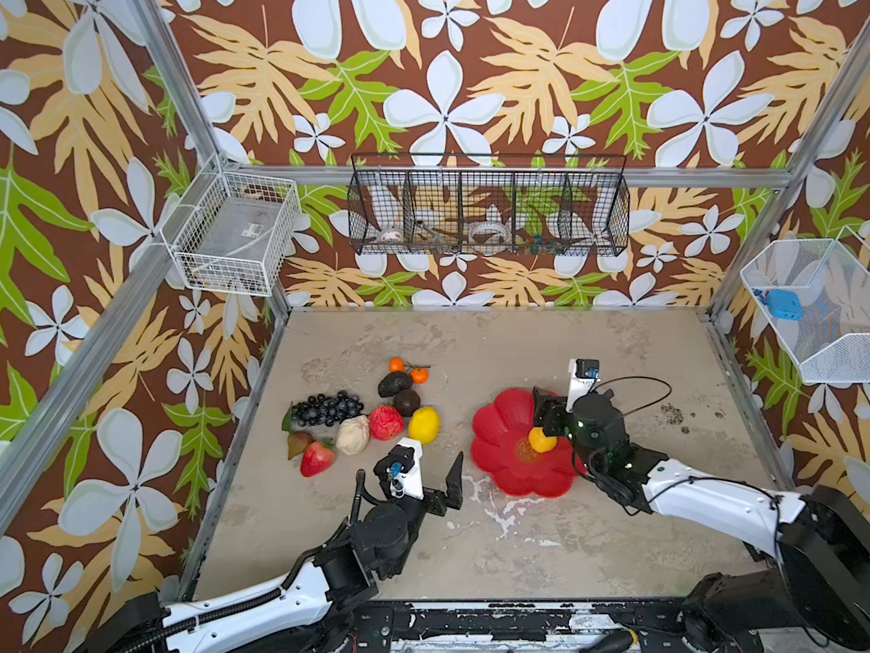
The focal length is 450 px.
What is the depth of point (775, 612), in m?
0.53
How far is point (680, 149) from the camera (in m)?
0.92
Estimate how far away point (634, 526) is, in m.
0.87
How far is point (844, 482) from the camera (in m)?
0.82
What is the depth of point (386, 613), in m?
0.77
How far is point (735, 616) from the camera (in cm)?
59.9
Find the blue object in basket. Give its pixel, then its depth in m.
(782, 304), 0.874 m
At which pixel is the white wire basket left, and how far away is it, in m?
(233, 232), 0.869 m
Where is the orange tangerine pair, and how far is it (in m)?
(420, 374), 1.058 m
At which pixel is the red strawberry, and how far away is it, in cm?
(318, 457), 91.3 cm
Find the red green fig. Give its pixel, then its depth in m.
(298, 440), 0.935 m
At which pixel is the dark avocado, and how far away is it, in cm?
(389, 383), 102.1 cm
